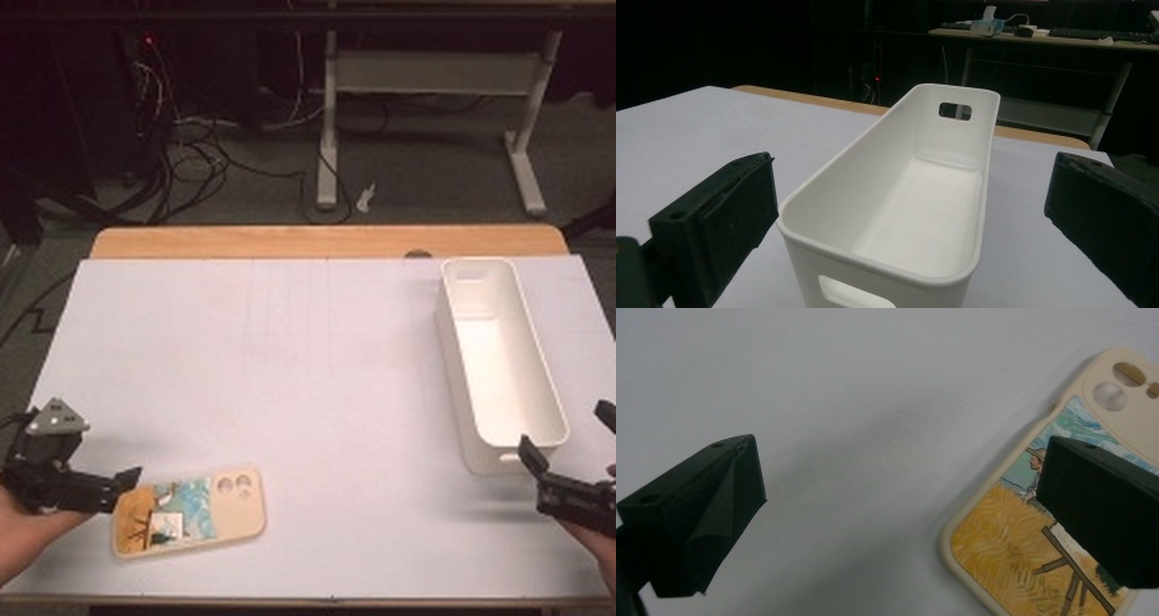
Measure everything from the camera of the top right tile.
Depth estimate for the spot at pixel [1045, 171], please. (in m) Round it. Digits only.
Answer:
0.36
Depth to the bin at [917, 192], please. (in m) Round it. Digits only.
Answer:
0.31
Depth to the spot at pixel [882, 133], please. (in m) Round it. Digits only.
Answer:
0.25
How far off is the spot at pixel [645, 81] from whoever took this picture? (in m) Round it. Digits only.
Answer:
1.12
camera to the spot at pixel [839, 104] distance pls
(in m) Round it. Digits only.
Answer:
0.62
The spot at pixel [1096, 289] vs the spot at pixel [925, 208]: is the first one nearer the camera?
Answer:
yep
